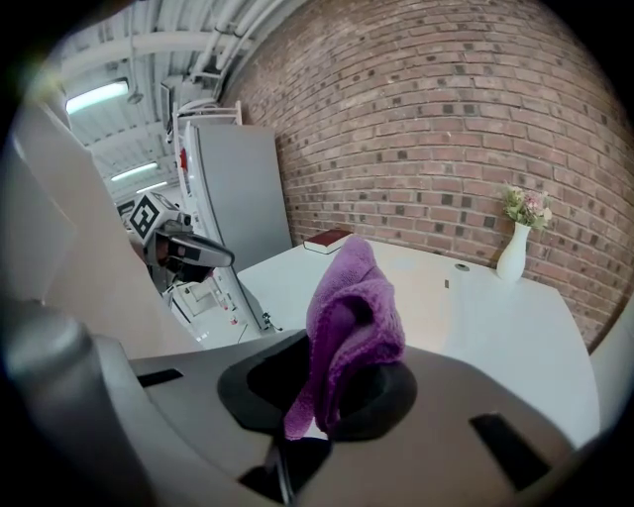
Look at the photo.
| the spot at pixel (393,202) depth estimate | 24.9 in |
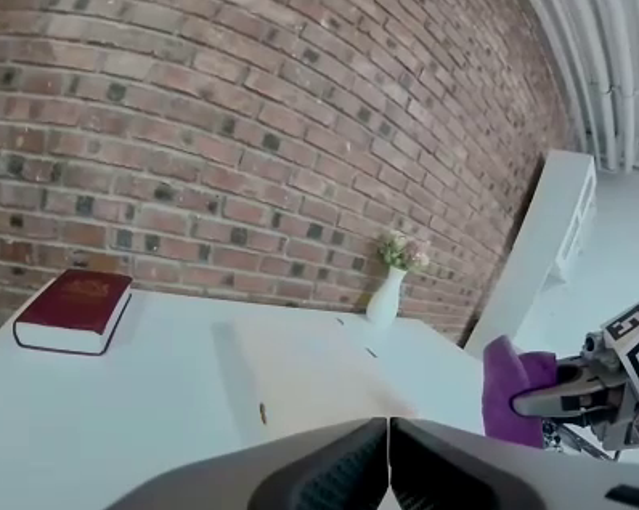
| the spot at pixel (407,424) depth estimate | 3.2 in |
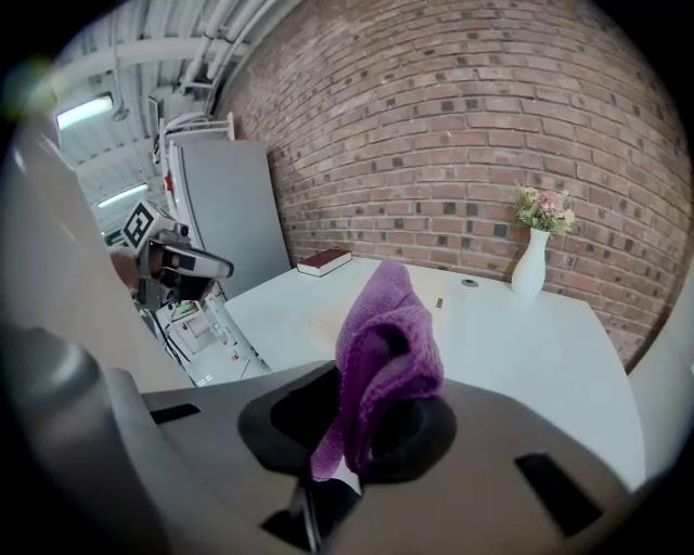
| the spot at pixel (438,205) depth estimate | 20.5 in |
